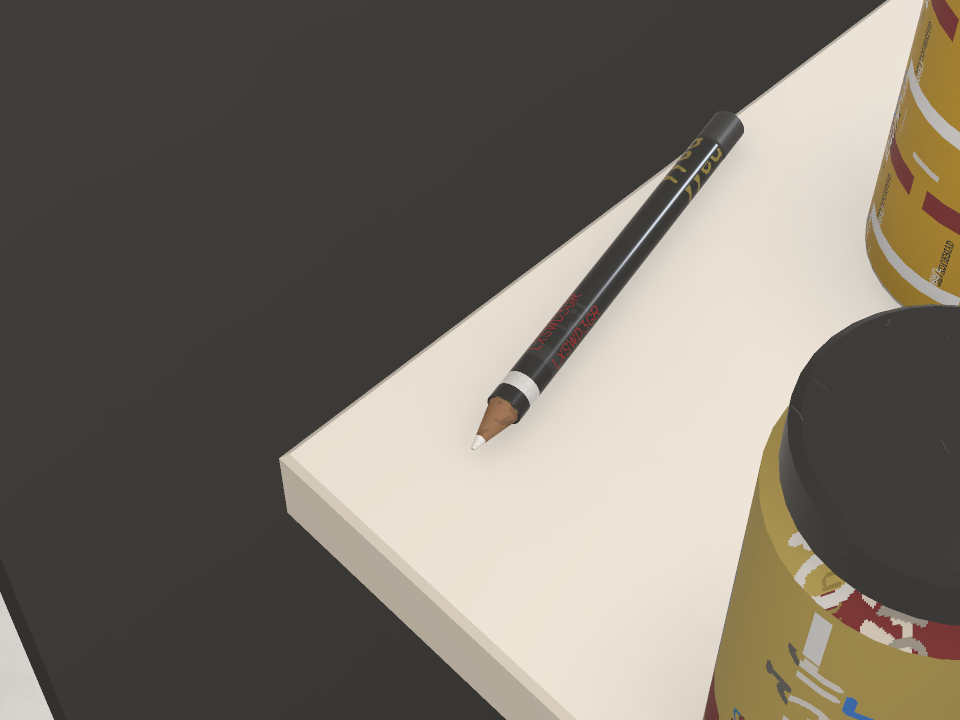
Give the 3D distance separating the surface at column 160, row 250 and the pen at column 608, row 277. 30.6 centimetres.
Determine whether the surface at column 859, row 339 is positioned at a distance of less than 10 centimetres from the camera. No.
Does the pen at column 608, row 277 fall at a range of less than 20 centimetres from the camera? No.
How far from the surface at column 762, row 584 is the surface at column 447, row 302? 62.5 centimetres.
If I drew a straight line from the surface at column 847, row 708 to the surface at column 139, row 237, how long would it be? 46.3 centimetres.
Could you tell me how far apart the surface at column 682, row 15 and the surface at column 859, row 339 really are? 65.0 centimetres.
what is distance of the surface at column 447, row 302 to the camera 93.9 centimetres.
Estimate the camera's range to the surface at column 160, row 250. 73.8 centimetres.
